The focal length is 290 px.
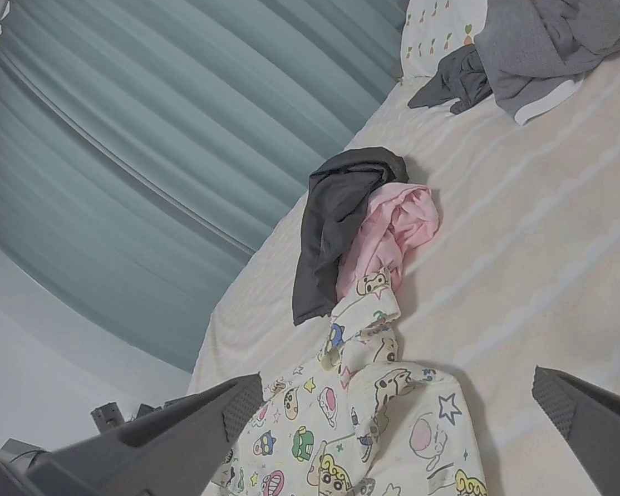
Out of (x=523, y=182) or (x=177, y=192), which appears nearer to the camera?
(x=523, y=182)

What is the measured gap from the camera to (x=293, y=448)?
36.5 centimetres

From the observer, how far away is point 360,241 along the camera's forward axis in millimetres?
377

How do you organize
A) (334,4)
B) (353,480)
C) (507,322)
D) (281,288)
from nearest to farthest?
(507,322) < (353,480) < (281,288) < (334,4)

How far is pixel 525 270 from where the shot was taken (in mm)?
205

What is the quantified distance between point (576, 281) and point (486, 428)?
13.5 cm

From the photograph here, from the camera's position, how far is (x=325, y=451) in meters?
0.266

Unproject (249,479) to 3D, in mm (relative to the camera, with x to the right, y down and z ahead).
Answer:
(-117, 365, 399)

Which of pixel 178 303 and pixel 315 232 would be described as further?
pixel 178 303

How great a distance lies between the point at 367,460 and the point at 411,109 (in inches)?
30.13

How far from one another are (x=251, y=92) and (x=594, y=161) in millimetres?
1505

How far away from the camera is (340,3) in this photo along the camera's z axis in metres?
1.151

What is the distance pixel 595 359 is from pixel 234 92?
64.59 inches

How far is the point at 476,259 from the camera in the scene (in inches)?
10.49

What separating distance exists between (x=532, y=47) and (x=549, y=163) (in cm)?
18.0

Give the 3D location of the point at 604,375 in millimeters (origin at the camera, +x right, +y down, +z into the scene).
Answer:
(178, 87, 111)

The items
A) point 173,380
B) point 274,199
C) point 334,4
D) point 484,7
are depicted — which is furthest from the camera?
point 173,380

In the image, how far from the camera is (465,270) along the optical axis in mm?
272

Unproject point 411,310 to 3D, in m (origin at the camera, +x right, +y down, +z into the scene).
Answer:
(0.115, 0.074, 0.314)

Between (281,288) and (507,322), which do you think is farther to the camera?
(281,288)

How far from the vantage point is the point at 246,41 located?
1.246 meters

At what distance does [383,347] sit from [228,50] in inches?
60.66

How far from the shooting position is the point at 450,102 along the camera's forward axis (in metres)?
0.537
